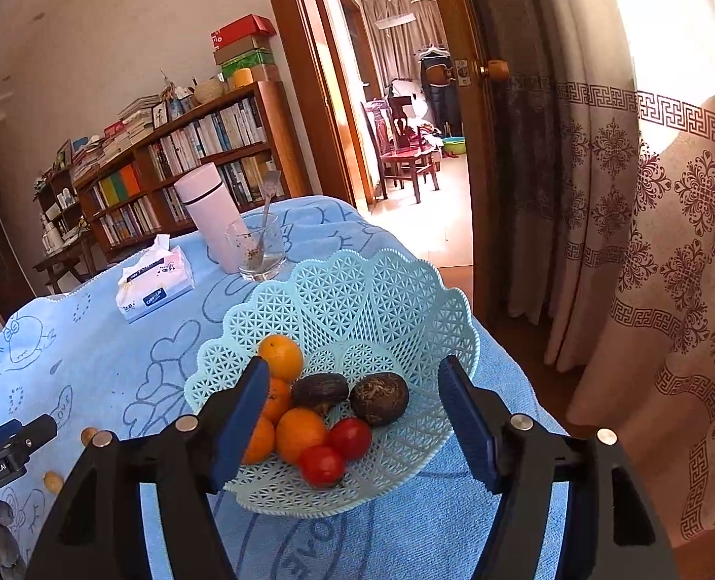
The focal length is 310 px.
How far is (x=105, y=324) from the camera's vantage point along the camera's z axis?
1.278ft

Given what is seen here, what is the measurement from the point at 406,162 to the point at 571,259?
221.0 centimetres

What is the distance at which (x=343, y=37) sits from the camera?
2.022 meters

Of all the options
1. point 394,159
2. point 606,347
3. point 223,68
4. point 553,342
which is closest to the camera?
point 606,347

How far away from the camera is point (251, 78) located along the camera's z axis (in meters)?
0.978

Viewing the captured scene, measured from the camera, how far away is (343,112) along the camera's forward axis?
136.8 centimetres

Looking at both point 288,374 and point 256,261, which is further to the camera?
point 256,261

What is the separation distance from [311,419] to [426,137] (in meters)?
3.310

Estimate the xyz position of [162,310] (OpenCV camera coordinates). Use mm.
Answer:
(-279, 31, 386)

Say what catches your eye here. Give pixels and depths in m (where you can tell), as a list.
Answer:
- patterned curtain (659,254)
- pale blue lattice basket (380,295): 0.262 m

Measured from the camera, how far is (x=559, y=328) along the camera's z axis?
81.1cm

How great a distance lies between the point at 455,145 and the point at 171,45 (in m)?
3.553

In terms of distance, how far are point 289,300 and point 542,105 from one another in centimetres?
87.5

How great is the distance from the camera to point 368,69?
3.565m

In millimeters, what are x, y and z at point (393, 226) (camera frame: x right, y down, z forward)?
(274, -471, 2293)

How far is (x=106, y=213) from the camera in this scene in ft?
5.021

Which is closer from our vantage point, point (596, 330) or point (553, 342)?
point (596, 330)

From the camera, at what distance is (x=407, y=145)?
111.41 inches
